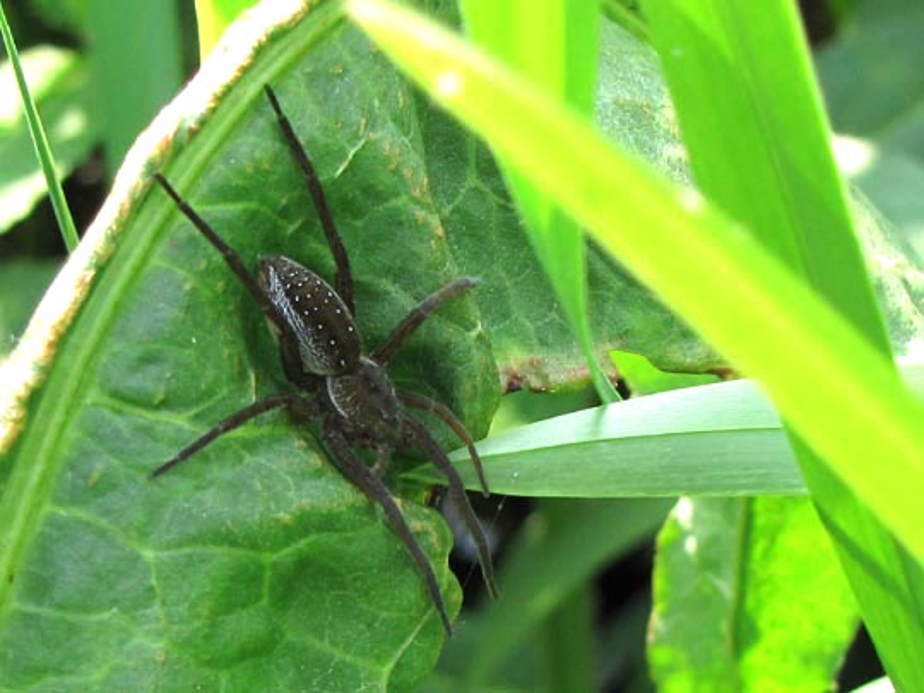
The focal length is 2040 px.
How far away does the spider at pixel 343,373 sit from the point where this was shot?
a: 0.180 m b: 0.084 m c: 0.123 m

a

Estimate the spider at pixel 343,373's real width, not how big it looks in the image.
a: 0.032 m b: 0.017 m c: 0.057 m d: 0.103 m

a

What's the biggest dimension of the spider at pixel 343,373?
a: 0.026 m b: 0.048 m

b

